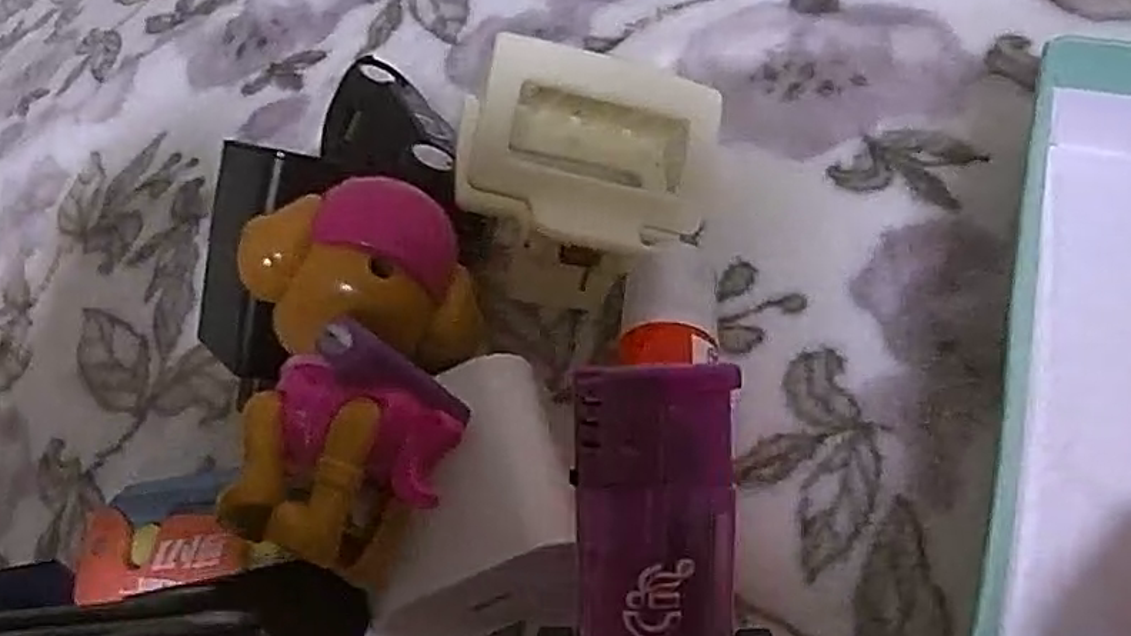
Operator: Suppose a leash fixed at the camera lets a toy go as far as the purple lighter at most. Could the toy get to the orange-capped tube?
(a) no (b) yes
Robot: (a)
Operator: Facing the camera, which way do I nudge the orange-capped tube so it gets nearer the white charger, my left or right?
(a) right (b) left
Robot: (a)
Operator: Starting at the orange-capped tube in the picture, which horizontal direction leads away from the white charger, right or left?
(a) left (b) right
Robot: (b)
